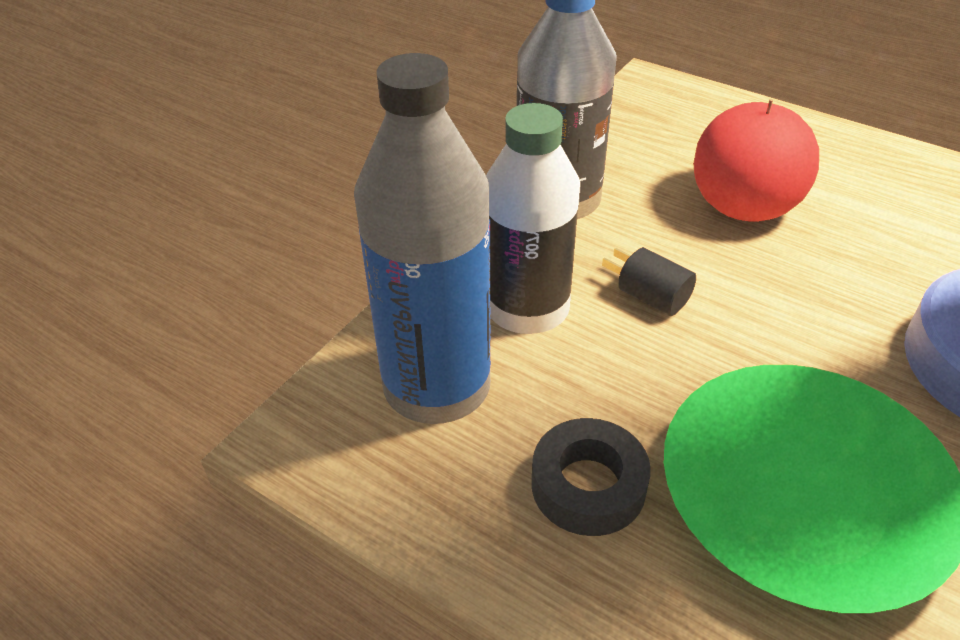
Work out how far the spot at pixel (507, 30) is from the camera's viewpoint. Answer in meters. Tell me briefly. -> 2.79 metres or so.
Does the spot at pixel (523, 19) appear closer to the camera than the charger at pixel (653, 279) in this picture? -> no
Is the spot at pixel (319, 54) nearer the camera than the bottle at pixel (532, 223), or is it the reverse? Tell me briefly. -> The bottle at pixel (532, 223), by the look of it.
